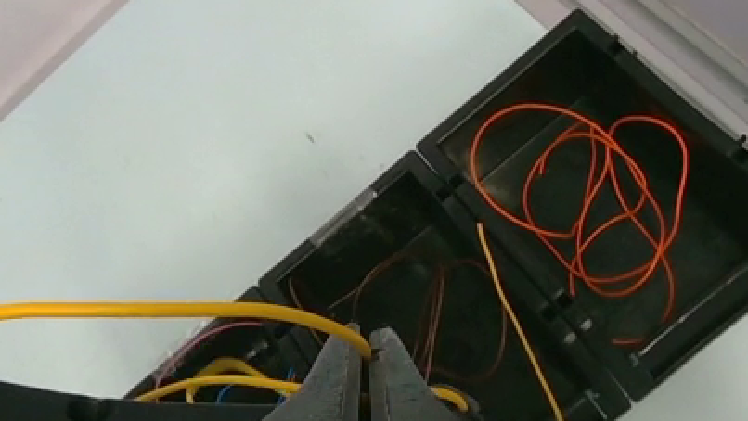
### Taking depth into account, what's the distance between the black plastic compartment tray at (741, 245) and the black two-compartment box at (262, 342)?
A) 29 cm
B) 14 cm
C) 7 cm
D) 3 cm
A

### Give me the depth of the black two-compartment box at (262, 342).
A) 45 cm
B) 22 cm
A

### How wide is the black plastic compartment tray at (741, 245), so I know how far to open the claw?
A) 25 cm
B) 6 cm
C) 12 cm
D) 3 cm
C

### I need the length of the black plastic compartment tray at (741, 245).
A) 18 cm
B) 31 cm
A

